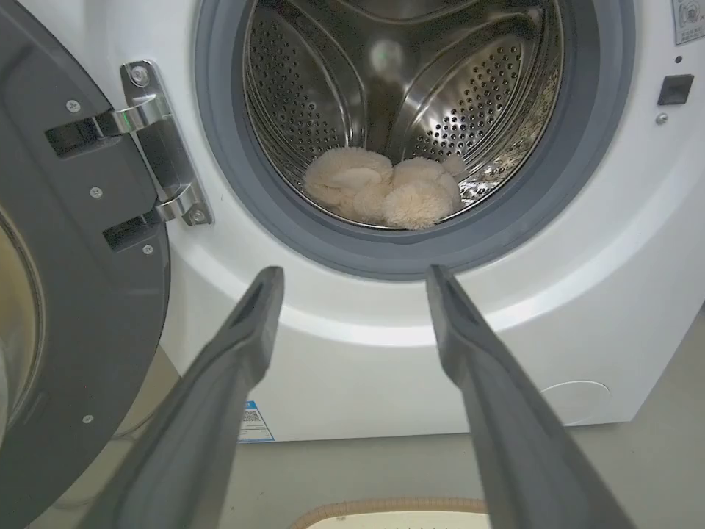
Input: Which is farther away in this picture, point (452, 394) or point (322, 294)?
Output: Point (452, 394) sits farther back.
